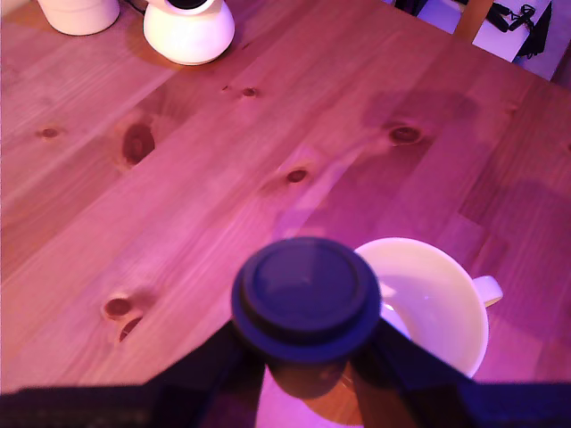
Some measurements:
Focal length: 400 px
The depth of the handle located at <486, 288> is twenty-two centimetres.
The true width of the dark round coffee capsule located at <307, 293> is three centimetres.
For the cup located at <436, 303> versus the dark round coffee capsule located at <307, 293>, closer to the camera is the dark round coffee capsule.
